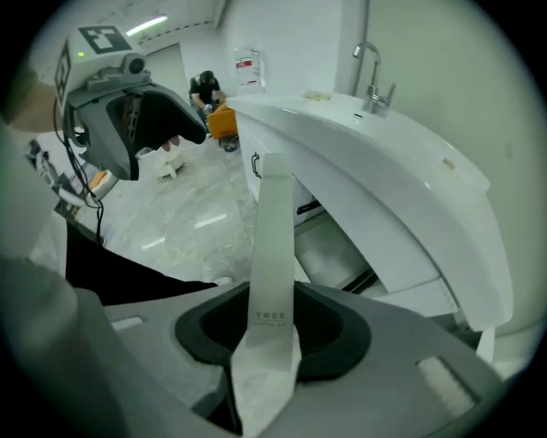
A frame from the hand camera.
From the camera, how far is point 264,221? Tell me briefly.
11.6 cm from the camera.
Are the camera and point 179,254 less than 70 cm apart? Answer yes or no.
no
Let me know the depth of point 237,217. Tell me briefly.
Close to 103.3 cm.
